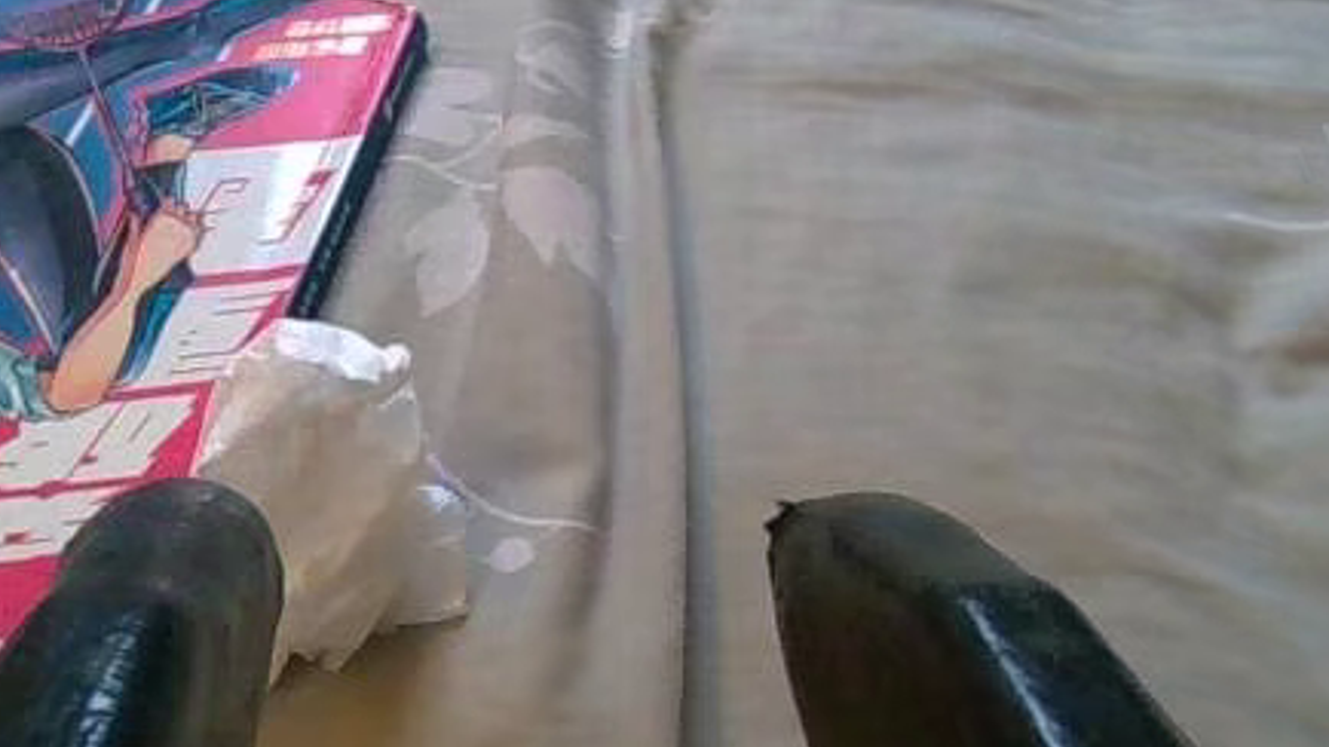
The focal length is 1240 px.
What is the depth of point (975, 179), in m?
0.313
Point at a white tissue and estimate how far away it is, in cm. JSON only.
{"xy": [313, 430], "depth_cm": 20.9}
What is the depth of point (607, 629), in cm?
23.5
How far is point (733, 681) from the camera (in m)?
0.237
